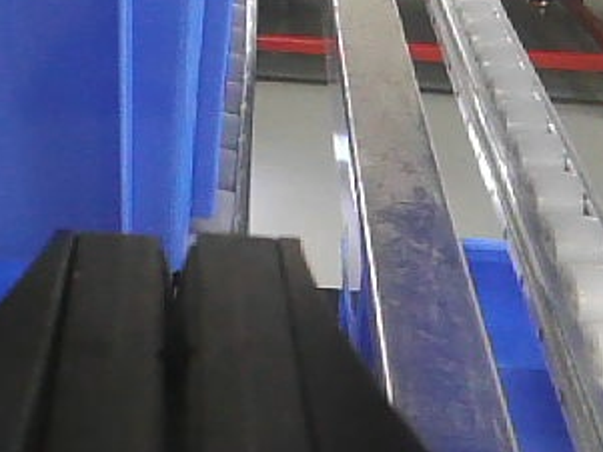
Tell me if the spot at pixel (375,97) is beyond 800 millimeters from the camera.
no
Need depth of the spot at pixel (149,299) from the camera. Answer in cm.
10.3
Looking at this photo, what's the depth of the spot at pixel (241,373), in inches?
3.6
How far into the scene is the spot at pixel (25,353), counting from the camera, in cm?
8.8
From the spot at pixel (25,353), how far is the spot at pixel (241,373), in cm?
1.9
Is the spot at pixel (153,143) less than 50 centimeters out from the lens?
yes
